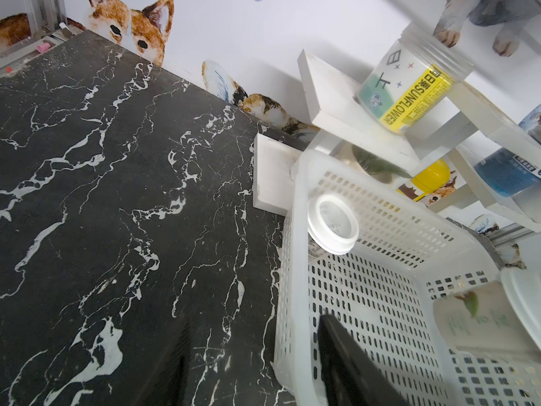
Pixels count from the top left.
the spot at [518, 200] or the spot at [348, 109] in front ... The spot at [348, 109]
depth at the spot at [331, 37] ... 15.4 in
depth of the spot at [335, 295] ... 12.4 in
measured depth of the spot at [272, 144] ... 16.5 in
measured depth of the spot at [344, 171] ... 11.7 in
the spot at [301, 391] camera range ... 5.4 in
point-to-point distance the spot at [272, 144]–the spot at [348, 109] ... 7.0 in
